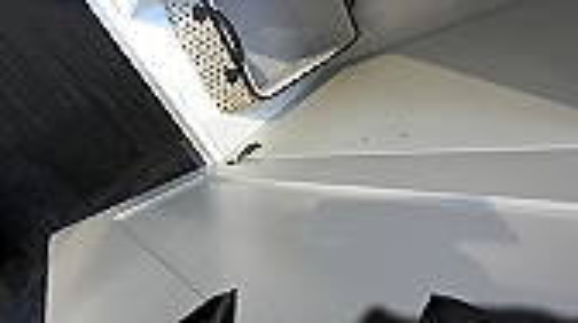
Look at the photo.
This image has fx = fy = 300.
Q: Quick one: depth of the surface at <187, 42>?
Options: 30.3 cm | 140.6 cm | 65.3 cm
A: 65.3 cm
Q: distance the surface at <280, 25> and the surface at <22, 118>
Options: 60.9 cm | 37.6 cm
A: 60.9 cm
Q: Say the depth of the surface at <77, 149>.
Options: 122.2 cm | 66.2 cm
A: 66.2 cm
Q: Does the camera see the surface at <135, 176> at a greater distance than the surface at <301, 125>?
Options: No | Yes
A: Yes
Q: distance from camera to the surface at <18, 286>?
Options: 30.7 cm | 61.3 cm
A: 61.3 cm
